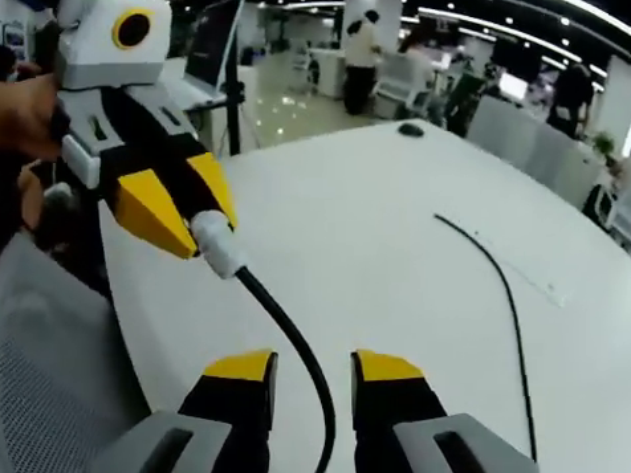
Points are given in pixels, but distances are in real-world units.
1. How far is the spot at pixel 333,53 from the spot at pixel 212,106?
3.896 meters
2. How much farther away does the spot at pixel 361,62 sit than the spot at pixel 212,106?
2.442 meters
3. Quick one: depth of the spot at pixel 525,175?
0.821 meters
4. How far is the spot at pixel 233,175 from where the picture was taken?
0.567 meters
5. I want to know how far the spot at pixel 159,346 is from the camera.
0.272 meters
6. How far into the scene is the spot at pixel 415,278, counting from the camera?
0.404 meters
